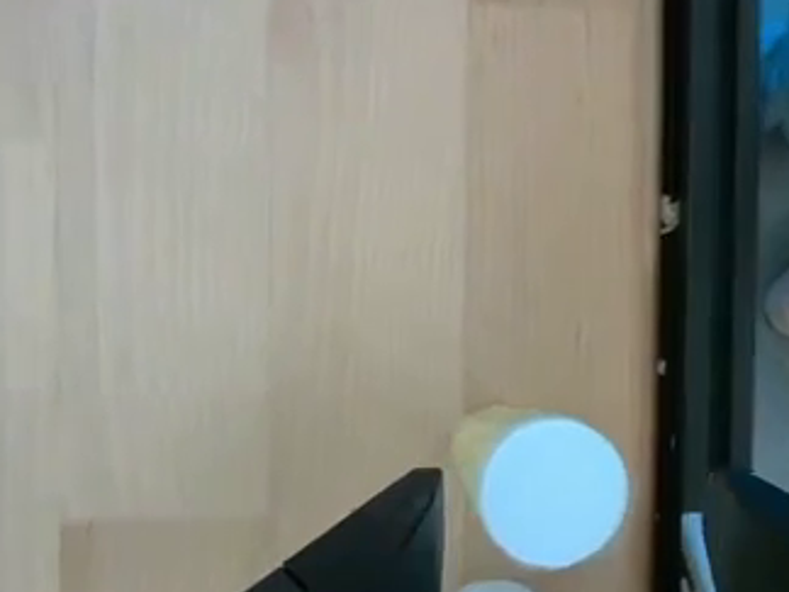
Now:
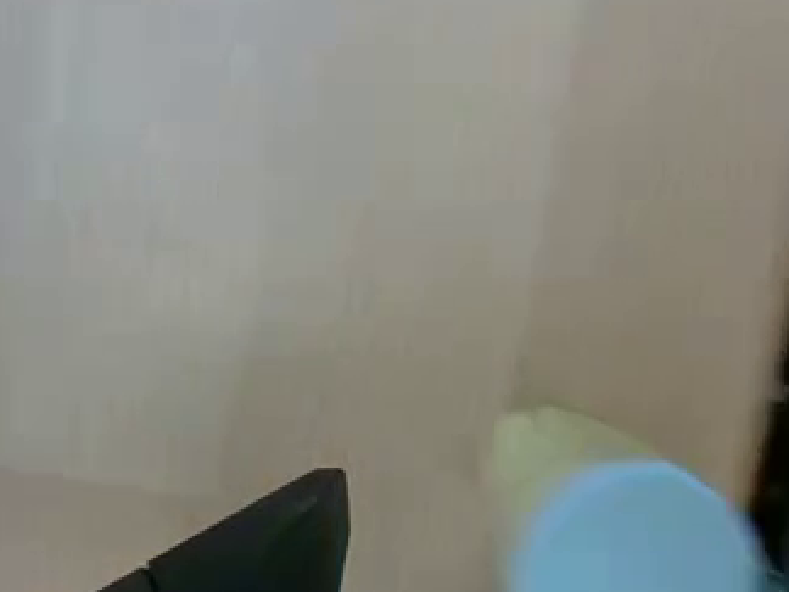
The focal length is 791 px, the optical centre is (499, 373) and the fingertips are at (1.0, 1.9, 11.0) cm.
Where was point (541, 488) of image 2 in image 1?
[484, 454]
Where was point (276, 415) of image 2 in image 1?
[302, 448]
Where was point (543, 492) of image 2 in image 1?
[486, 455]
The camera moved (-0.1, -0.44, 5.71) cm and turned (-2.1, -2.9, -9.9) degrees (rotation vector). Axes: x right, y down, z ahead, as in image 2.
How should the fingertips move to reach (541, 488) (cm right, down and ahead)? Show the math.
Same point in image 1: (484, 454)
Lens distortion: small
Without the rotation = (484, 454) rotated by (2.1, 2.9, 9.9) degrees = (513, 425)
Parallax in y = 425 − 488 = -63 px
Pixels from centre = 425 − 373 = 52 px
Depth = (focal length × move down − pixels from centre × move ahead) ÷ parallax = (791 × (-0.44) − 52 × 5.71) ÷ (-63) = (-348.04 − 296.92) ÷ (-63) = -644.96 ÷ (-63) = 10.2 cm
Right of the camera = (x − centre x) × depth ÷ focal length = (541 − 499) × 10.2 ÷ 791 = 0.5 cm
Down from the camera = (y − centre y) × depth ÷ focal length = (488 − 373) × 10.2 ÷ 791 = 1.5 cm
Offset = (right, down, depth) − fingertips = (0.5, 1.5, 10.2) − (1.0, 1.9, 11.0) = (-0.5, -0.4, -0.8) cm
Would the fingertips close on that exact spot? yes
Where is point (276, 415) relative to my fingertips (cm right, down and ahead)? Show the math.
Same point in image 1: (302, 448)
Lens distortion: small
Without the rotation = (302, 448) rotated by (2.1, 2.9, 9.9) degrees = (337, 387)
Parallax in x = 337 − 276 = 61 px
Pixels from centre = 337 − 499 = -162 px
Depth = (focal length × move right − pixels from centre × move ahead) ÷ parallax = (791 × (-0.1) − (-162) × 5.71) ÷ 61 = (-79.1 − (-925.02)) ÷ 61 = 845.92 ÷ 61 = 13.9 cm
Right of the camera = (x − centre x) × depth ÷ focal length = (276 − 499) × 13.9 ÷ 791 = -3.9 cm
Down from the camera = (y − centre y) × depth ÷ focal length = (415 − 373) × 13.9 ÷ 791 = 0.7 cm
Offset = (right, down, depth) − fingertips = (-3.9, 0.7, 13.9) − (1.0, 1.9, 11.0) = (-4.9, -1.2, 2.9) cm
Would the fingertips close on that exact spot? no
